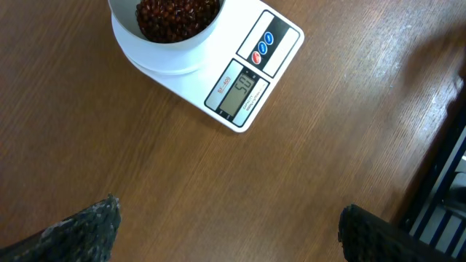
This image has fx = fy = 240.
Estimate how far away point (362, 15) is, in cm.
31.0
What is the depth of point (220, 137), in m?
0.31
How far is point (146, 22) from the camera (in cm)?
26.7
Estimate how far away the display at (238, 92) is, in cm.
29.9
